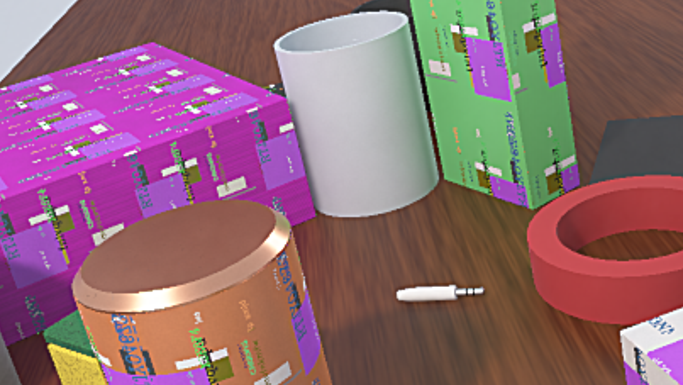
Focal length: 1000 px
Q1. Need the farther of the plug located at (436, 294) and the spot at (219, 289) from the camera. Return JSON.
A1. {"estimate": "plug located at (436, 294)"}

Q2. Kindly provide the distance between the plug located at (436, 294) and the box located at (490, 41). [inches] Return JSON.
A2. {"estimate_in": 5.6}

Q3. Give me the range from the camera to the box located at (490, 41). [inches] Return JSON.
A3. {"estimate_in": 20.9}

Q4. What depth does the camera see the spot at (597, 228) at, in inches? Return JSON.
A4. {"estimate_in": 20.0}

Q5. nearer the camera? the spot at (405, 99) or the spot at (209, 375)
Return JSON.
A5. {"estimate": "spot at (209, 375)"}

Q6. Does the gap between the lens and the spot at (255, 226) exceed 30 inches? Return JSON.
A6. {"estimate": false}

